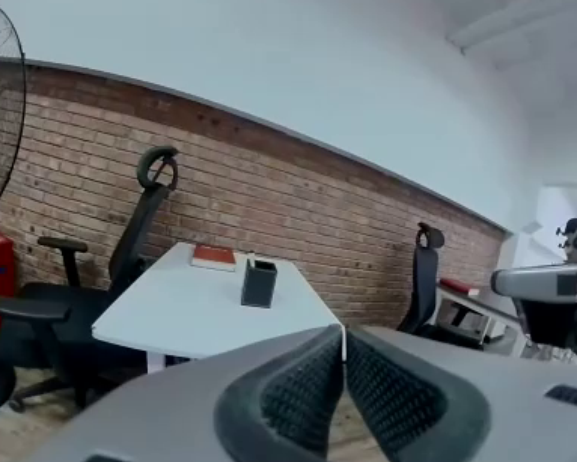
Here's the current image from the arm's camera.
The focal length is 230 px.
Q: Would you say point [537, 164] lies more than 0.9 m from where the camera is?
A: Yes.
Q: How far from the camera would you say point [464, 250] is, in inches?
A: 69.3 in.
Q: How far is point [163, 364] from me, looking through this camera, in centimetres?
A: 42.1 cm.
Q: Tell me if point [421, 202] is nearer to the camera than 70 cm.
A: No.
